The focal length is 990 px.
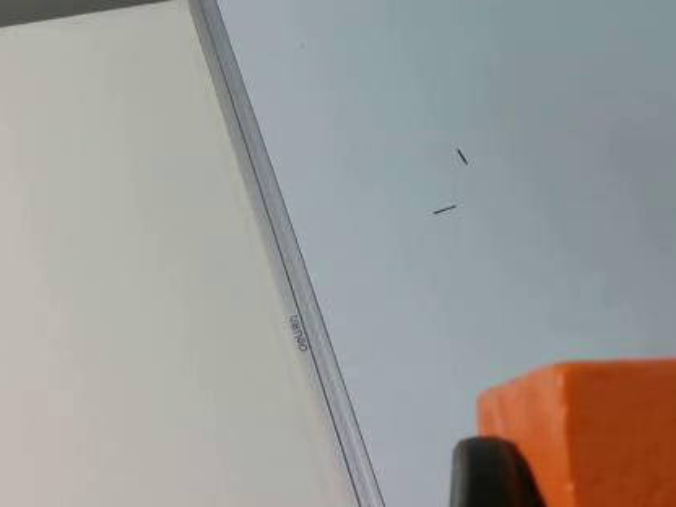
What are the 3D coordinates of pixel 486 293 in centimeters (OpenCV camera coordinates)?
(7.6, 2.0, 50.5)

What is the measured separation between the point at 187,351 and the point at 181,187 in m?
0.108

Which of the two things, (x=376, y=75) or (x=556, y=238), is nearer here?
(x=556, y=238)

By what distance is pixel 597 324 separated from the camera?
0.494 meters

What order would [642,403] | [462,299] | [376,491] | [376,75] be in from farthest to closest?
[376,75] > [462,299] > [376,491] > [642,403]

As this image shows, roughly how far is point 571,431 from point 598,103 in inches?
20.20

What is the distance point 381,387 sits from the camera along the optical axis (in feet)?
1.554

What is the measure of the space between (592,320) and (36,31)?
15.36 inches

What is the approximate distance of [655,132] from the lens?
1.881 feet

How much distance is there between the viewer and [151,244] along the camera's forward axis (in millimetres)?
533

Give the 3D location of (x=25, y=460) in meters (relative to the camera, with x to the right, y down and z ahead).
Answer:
(-0.141, 0.093, 0.460)

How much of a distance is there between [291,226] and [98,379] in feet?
0.416

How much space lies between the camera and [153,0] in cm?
71.4

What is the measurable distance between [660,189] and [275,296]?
0.221 meters

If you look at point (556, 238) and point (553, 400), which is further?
point (556, 238)

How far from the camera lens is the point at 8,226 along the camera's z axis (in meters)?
0.542

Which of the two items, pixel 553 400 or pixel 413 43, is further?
pixel 413 43

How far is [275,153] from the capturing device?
1.856 feet

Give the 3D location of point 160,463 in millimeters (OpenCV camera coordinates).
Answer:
(-80, 95, 458)

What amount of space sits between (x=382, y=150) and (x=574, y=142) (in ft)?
0.363

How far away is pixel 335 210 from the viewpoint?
21.25 inches

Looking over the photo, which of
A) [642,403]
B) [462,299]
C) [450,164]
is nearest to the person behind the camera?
[642,403]

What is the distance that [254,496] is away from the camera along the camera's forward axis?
1.468ft
